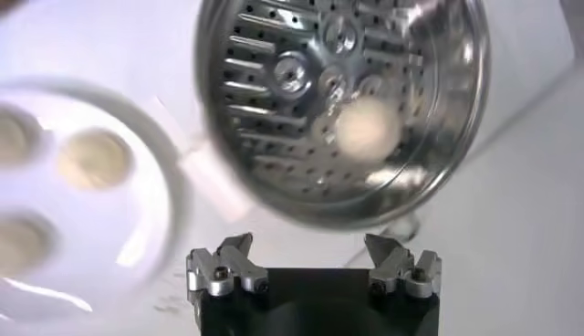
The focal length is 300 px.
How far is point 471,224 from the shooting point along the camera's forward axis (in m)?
0.624

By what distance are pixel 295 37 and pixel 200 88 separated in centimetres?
12.4

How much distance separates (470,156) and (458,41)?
12.72 inches

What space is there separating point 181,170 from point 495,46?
0.632 meters

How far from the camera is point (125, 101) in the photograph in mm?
426

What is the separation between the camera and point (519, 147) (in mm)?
628

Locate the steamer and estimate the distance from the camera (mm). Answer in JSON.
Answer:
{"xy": [342, 109], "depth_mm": 356}

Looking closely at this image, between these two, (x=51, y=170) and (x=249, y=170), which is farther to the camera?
(x=51, y=170)

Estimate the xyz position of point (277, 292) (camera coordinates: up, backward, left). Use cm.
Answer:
(-6.0, -14.6, 0.9)

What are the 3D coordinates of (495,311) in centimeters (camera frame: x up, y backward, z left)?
(-32.7, -67.9, -45.8)

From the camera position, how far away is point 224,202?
48.0 cm

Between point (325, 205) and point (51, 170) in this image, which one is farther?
point (51, 170)

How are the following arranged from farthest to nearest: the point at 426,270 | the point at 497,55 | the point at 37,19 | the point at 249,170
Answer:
the point at 497,55 → the point at 37,19 → the point at 249,170 → the point at 426,270

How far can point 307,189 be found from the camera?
356 millimetres

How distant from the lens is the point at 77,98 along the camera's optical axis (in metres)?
0.410

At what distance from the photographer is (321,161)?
359 mm

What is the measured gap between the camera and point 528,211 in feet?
2.165

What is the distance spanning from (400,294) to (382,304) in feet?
0.045
